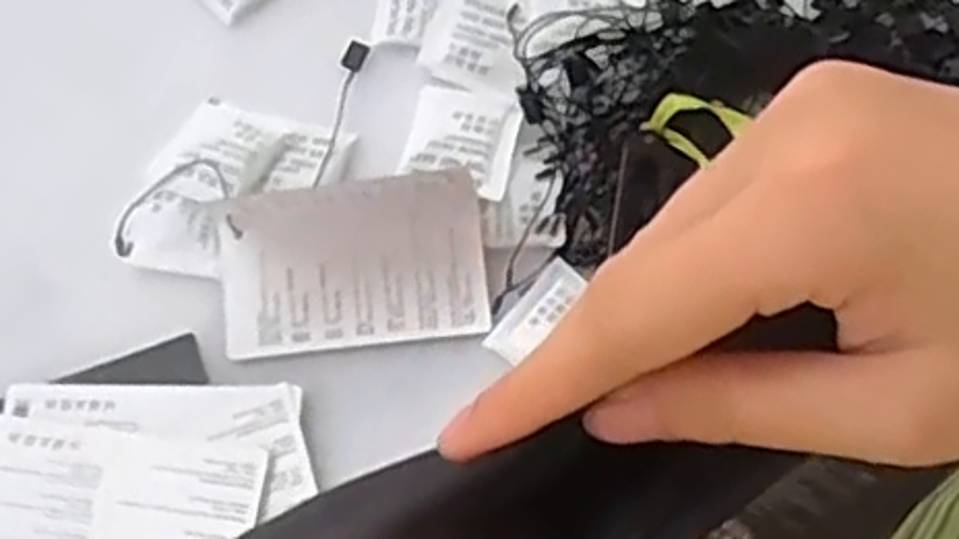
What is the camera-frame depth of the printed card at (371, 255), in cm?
40.5
